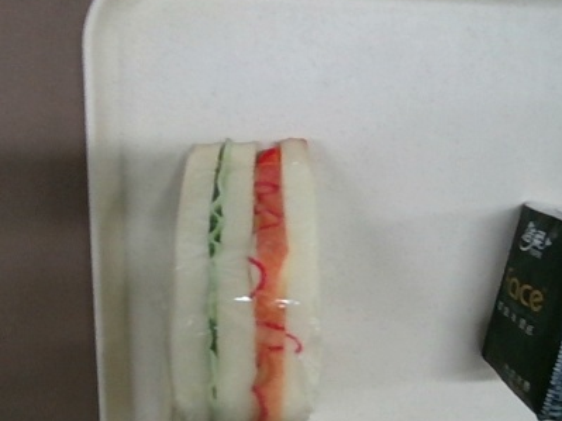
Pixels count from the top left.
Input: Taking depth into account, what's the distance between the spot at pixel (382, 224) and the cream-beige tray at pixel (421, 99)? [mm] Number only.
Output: 54
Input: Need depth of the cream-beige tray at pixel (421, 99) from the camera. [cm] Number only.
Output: 22.6
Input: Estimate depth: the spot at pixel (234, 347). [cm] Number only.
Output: 15.5
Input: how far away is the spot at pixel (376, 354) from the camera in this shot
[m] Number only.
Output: 0.245
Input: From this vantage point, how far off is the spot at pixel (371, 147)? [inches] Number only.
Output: 9.0
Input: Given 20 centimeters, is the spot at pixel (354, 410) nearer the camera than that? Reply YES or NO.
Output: NO
